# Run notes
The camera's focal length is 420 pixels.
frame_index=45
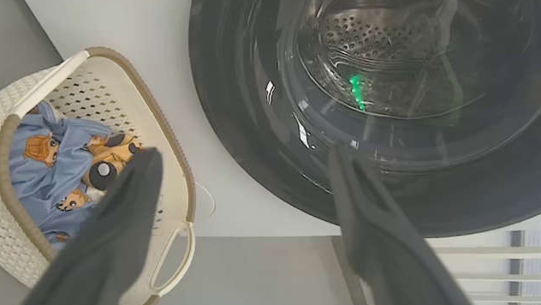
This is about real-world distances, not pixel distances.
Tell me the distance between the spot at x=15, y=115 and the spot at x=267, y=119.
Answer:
26.4 centimetres
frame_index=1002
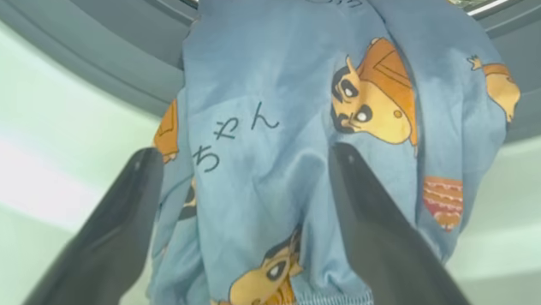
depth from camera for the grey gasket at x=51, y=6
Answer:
13.8 centimetres
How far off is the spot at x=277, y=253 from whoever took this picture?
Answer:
15.6 centimetres
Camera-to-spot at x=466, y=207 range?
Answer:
17.1 centimetres
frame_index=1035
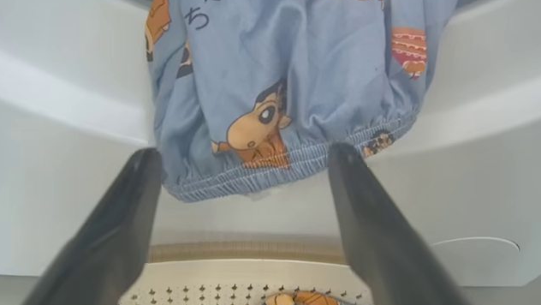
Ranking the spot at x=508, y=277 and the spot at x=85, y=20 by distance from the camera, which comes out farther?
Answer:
the spot at x=508, y=277
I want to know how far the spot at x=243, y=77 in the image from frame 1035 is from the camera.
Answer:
16.2 centimetres
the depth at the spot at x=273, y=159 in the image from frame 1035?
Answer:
18.2 centimetres
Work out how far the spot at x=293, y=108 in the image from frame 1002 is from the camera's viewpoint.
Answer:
15.6 centimetres
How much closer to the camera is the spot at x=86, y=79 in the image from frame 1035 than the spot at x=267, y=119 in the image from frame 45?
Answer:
29.2 centimetres
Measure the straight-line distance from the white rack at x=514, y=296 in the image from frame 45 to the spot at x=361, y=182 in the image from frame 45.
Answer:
234.6 centimetres
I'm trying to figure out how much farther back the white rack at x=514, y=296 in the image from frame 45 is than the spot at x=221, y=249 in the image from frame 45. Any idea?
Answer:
109.2 centimetres
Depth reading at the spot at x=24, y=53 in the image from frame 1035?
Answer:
20.1 centimetres
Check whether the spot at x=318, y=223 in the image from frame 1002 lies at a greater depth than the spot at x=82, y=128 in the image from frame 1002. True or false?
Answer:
false
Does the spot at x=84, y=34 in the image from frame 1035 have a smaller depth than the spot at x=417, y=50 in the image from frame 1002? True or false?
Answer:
false
